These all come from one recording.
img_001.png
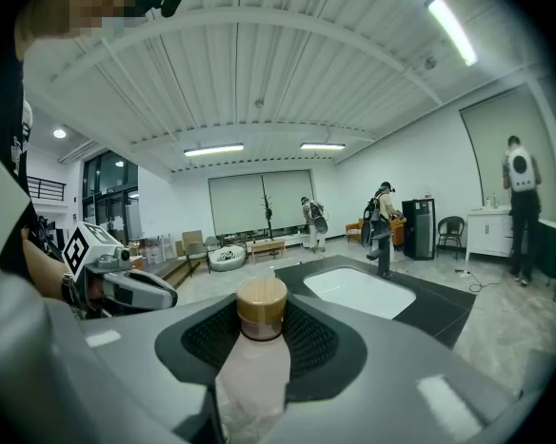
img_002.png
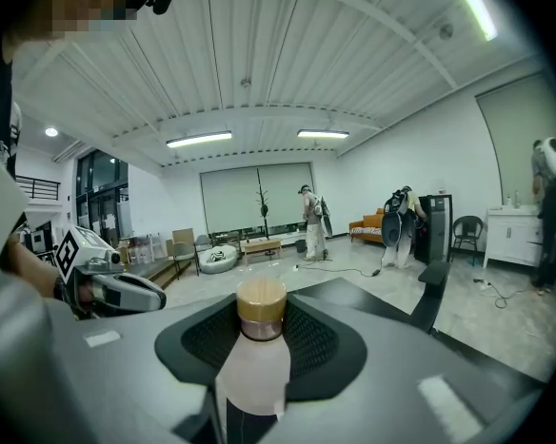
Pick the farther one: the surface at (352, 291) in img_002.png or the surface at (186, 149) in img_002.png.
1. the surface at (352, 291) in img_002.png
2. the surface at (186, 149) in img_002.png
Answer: 2
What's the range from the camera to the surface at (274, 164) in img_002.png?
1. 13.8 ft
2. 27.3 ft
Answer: 1
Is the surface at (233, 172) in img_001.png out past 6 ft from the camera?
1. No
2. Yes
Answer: 2
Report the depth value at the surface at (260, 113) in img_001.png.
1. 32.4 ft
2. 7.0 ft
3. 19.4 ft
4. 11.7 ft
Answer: 2
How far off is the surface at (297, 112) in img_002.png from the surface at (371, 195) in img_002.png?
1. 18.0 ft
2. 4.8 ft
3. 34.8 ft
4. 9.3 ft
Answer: 4
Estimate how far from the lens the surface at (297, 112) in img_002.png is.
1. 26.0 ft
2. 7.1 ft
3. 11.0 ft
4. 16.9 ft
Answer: 2
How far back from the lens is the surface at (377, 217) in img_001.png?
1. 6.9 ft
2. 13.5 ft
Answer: 1
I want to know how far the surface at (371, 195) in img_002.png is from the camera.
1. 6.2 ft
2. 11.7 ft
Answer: 2
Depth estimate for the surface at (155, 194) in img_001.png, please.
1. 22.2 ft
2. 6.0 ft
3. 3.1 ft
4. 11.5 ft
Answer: 4
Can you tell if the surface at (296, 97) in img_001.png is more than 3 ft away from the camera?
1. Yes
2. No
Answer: 1
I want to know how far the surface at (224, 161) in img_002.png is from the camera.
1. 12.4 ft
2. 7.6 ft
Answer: 1
